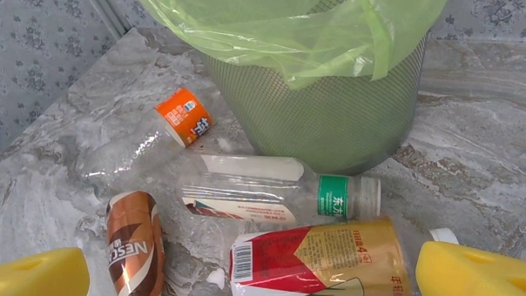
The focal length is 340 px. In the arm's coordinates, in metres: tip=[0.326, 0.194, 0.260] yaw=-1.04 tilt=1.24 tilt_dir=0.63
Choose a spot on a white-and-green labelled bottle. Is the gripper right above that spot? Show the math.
White-and-green labelled bottle: at (273, 193)
Spot straight below the gripper: below the picture
Error right in the picture ≈ -0.030 m
Error up in the picture ≈ 0.150 m
Picture right, in the arm's axes = (cos(yaw), sin(yaw)) = (cos(-1.04), sin(-1.04)) = (0.506, -0.862)
Picture up, in the arm's axes = (-sin(yaw), cos(yaw)) = (0.862, 0.506)
Move = error right × picture right + error up × picture up = -0.030 × (0.506, -0.862) + 0.150 × (0.862, 0.506) = (0.114, 0.102) m
New position = tip + move = (0.326, 0.194) + (0.114, 0.102) = (0.440, 0.296) m
Length of the move = √(0.114² + 0.102²) = 0.153 m
Lined up (within 0.02 m)? 0.153 ≥ 0.02, so no
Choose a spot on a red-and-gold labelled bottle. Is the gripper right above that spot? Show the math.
Red-and-gold labelled bottle: at (317, 267)
Spot straight below the gripper: below the picture
Error right in the picture ≈ 0.001 m
Error up in the picture ≈ 0.070 m
Picture right, in the arm's axes = (cos(yaw), sin(yaw)) = (cos(-1.04), sin(-1.04)) = (0.506, -0.862)
Picture up, in the arm's axes = (-sin(yaw), cos(yaw)) = (0.862, 0.506)
Move = error right × picture right + error up × picture up = 0.001 × (0.506, -0.862) + 0.070 × (0.862, 0.506) = (0.061, 0.035) m
New position = tip + move = (0.326, 0.194) + (0.061, 0.035) = (0.387, 0.229) m
Length of the move = √(0.061² + 0.035²) = 0.070 m
Lined up (within 0.02 m)? 0.070 ≥ 0.02, so no
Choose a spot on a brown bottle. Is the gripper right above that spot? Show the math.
Brown bottle: at (135, 259)
Spot straight below the gripper: below the picture
Error right in the picture ≈ -0.173 m
Error up in the picture ≈ 0.108 m
Picture right, in the arm's axes = (cos(yaw), sin(yaw)) = (cos(-1.04), sin(-1.04)) = (0.506, -0.862)
Picture up, in the arm's axes = (-sin(yaw), cos(yaw)) = (0.862, 0.506)
Move = error right × picture right + error up × picture up = -0.173 × (0.506, -0.862) + 0.108 × (0.862, 0.506) = (0.006, 0.204) m
New position = tip + move = (0.326, 0.194) + (0.006, 0.204) = (0.332, 0.398) m
Length of the move = √(0.006² + 0.204²) = 0.204 m
Lined up (within 0.02 m)? 0.204 ≥ 0.02, so no
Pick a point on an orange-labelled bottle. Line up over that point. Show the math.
Orange-labelled bottle: at (182, 117)
Spot straight below the gripper: below the picture
Error right in the picture ≈ -0.140 m
Error up in the picture ≈ 0.287 m
Picture right, in the arm's axes = (cos(yaw), sin(yaw)) = (cos(-1.04), sin(-1.04)) = (0.506, -0.862)
Picture up, in the arm's axes = (-sin(yaw), cos(yaw)) = (0.862, 0.506)
Move = error right × picture right + error up × picture up = -0.140 × (0.506, -0.862) + 0.287 × (0.862, 0.506) = (0.177, 0.266) m
New position = tip + move = (0.326, 0.194) + (0.177, 0.266) = (0.503, 0.460) m
Length of the move = √(0.177² + 0.266²) = 0.320 m
Lined up to begin with (within 0.02 m)? 0.320 ≥ 0.02, so no
